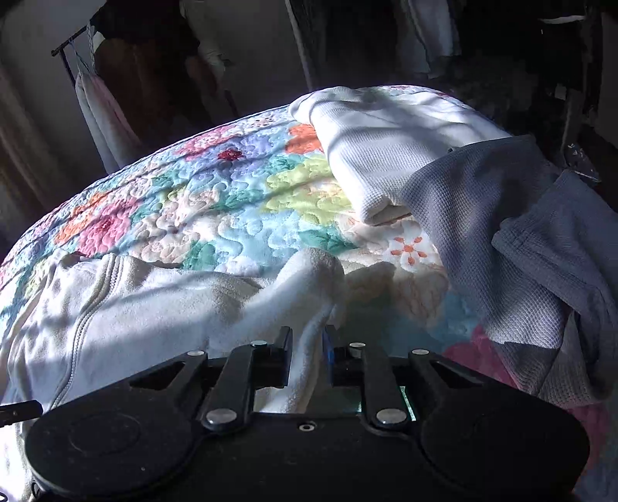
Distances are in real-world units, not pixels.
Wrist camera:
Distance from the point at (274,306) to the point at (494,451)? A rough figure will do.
It comes to 17 cm.
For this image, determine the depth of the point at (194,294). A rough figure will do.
The camera is 23 cm from the point at (194,294).
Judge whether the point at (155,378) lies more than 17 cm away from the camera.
No.
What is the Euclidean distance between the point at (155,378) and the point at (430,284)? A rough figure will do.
20 cm or so.
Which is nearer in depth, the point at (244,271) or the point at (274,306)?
Should be the point at (274,306).
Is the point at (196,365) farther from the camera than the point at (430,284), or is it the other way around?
That's the point at (430,284).
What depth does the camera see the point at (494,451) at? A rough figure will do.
The camera is 4 cm from the point at (494,451).
